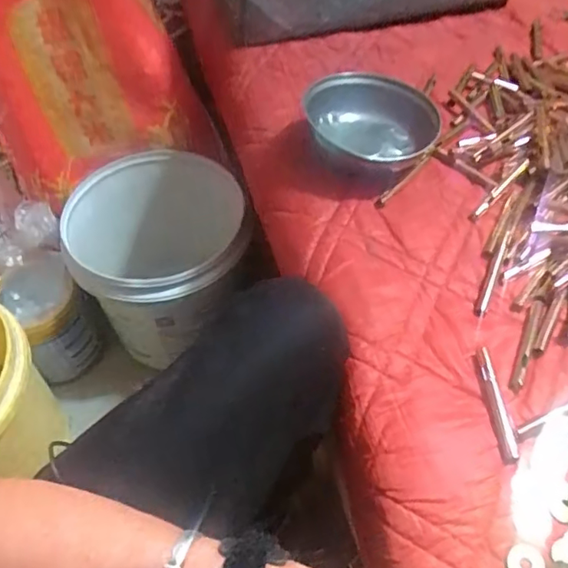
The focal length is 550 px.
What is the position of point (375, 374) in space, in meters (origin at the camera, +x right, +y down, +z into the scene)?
(0.073, 0.072, 0.437)

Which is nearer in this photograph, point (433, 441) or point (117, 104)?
point (433, 441)

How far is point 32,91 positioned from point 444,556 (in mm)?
803

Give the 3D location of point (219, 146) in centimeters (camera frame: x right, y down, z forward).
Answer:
(-11.3, -23.8, 95.2)

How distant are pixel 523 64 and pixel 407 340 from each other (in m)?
0.457

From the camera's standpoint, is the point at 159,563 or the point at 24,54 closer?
the point at 159,563

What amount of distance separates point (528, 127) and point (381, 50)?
0.798 ft

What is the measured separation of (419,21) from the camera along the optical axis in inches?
29.54

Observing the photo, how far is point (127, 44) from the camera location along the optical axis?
0.819m

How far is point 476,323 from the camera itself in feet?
1.544

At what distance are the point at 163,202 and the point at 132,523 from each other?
0.696 meters

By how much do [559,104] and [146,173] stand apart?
627 mm

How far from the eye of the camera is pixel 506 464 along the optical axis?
0.395 meters

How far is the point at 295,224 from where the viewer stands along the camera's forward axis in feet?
1.800

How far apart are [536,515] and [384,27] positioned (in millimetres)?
626

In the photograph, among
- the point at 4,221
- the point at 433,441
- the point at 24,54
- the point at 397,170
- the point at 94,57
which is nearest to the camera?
the point at 433,441

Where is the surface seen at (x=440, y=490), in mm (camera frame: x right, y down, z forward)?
(109, 143, 381)

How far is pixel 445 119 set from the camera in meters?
0.630

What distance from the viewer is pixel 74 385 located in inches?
37.14

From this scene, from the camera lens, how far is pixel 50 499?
1.004ft

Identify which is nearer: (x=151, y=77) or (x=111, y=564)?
(x=111, y=564)

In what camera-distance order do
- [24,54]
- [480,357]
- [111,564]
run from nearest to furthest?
[111,564]
[480,357]
[24,54]

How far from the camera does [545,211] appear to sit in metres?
0.525
